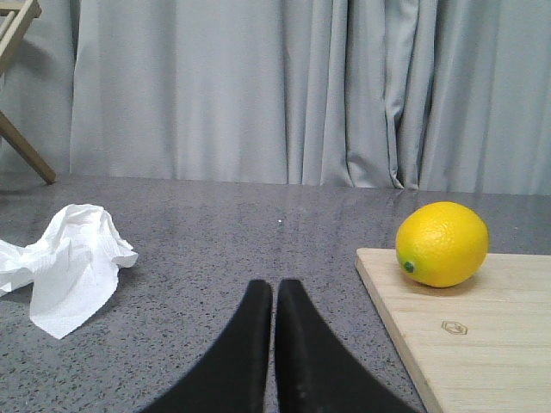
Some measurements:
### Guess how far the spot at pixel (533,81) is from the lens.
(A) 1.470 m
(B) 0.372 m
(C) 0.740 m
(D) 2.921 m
(C)

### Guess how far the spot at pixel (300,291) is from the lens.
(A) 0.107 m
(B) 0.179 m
(A)

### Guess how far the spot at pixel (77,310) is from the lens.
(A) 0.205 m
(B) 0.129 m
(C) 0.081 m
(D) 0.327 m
(D)

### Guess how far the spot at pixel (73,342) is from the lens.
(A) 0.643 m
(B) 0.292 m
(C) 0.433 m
(B)

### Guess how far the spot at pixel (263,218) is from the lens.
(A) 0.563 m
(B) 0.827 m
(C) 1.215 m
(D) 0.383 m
(A)

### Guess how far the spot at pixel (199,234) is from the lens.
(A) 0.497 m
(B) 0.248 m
(A)

